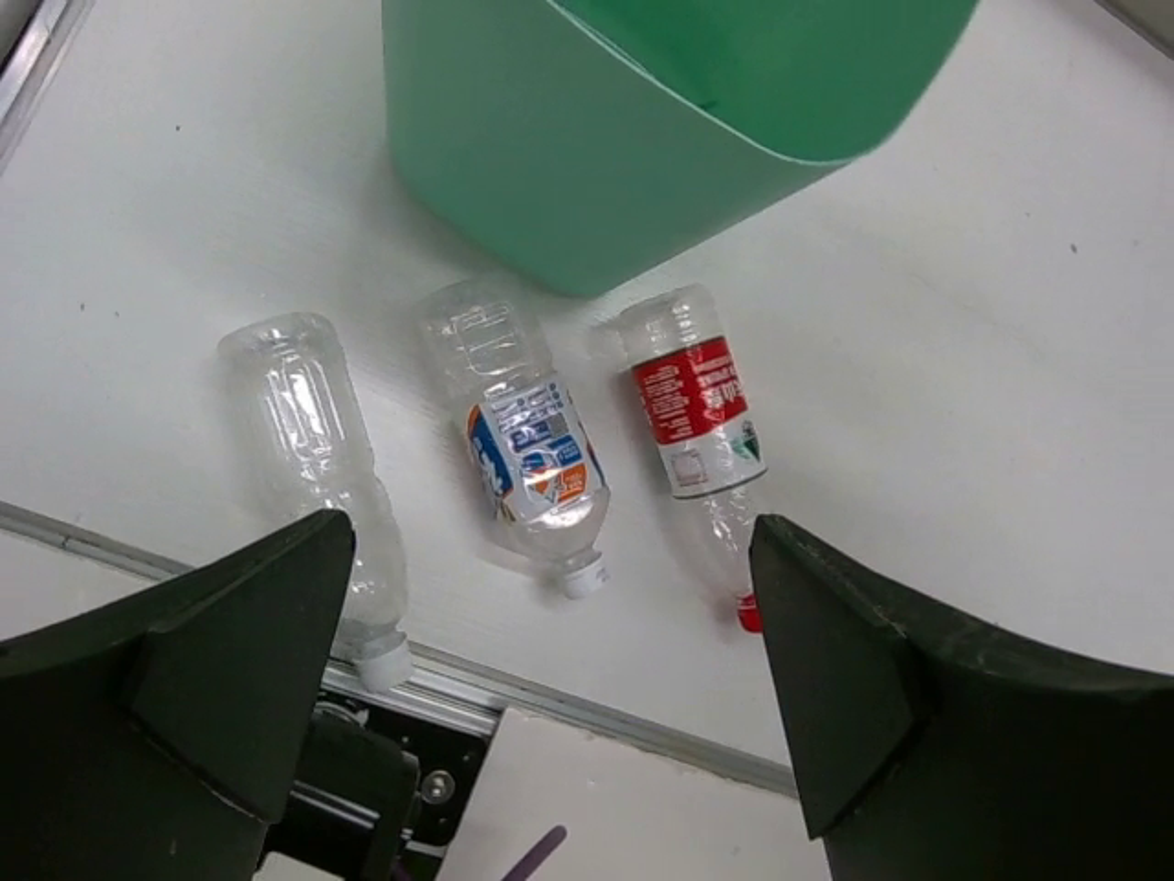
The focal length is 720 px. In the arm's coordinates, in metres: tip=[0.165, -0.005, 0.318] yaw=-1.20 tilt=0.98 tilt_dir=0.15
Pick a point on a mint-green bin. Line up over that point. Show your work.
Mint-green bin: at (589, 136)
Spot straight below the gripper: (411, 502)
Error right in the picture ≈ 0.044 m
Error up in the picture ≈ 0.138 m
Picture right, in the arm's axes = (cos(yaw), sin(yaw)) = (cos(-1.20), sin(-1.20)) = (0.362, -0.932)
Picture up, in the arm's axes = (-sin(yaw), cos(yaw)) = (0.932, 0.362)
Move = error right · picture right + error up · picture up = 0.044 · (0.362, -0.932) + 0.138 · (0.932, 0.362) = (0.145, 0.009) m
Target = tip + move = (0.165, -0.005) + (0.145, 0.009) = (0.310, 0.004) m
Distance to move = √(0.145² + 0.009²) = 0.145 m
Lined up already (within 0.02 m)? 0.145 ≥ 0.02, so no
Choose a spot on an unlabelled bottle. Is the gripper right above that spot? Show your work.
Unlabelled bottle: at (290, 390)
Spot straight below the gripper: (411, 502)
Error right in the picture ≈ -0.069 m
Error up in the picture ≈ 0.062 m
Picture right, in the arm's axes = (cos(yaw), sin(yaw)) = (cos(-1.20), sin(-1.20)) = (0.362, -0.932)
Picture up, in the arm's axes = (-sin(yaw), cos(yaw)) = (0.932, 0.362)
Move = error right · picture right + error up · picture up = -0.069 · (0.362, -0.932) + 0.062 · (0.932, 0.362) = (0.033, 0.087) m
Target = tip + move = (0.165, -0.005) + (0.033, 0.087) = (0.198, 0.082) m
Distance to move = √(0.033² + 0.087²) = 0.093 m
Lined up (within 0.02 m)? 0.093 ≥ 0.02, so no
